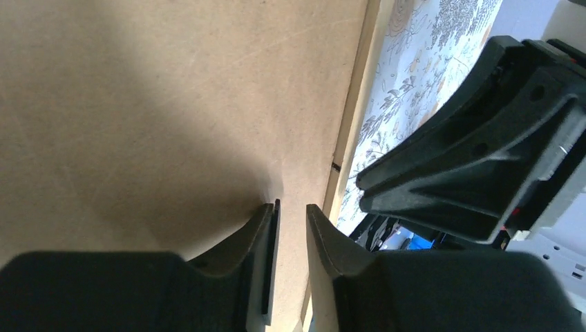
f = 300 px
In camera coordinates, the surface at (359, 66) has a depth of 17cm.
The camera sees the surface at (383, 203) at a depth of 19cm.
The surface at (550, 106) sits 12cm from the camera.
